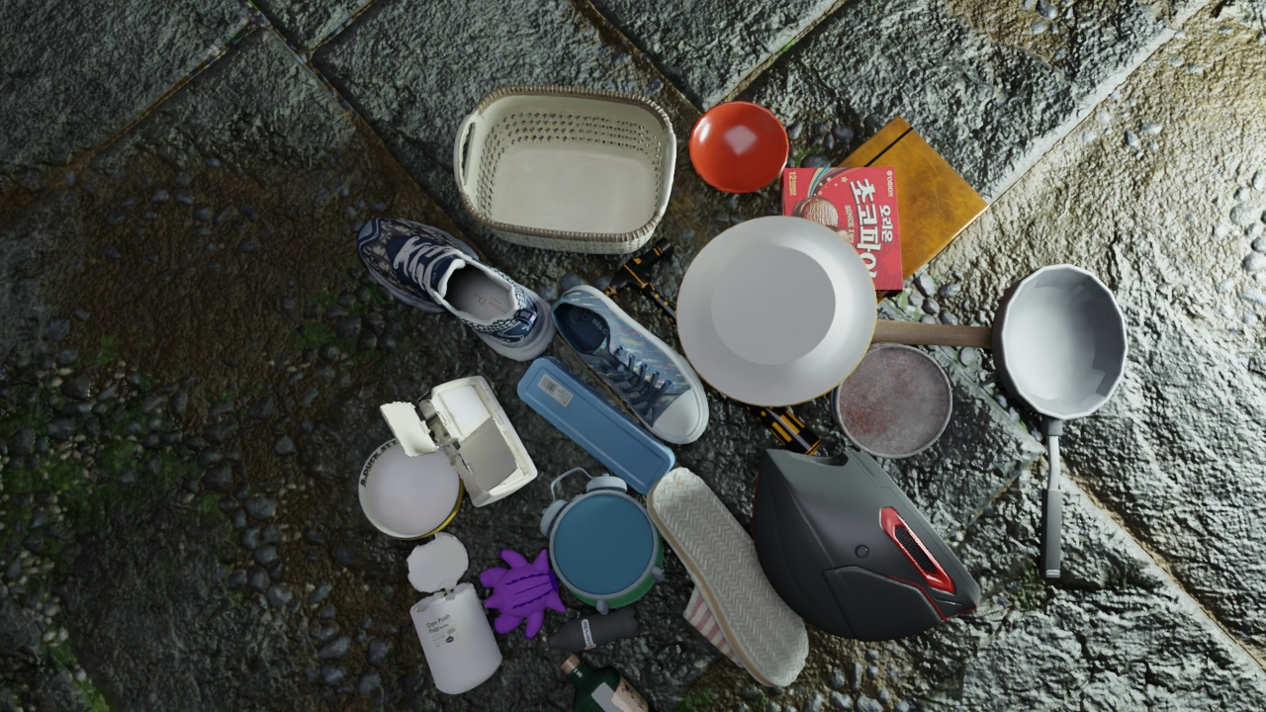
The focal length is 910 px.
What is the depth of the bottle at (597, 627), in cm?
101.6
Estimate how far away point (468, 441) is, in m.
0.945
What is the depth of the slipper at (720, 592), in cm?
100.1
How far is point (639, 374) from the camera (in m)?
1.006
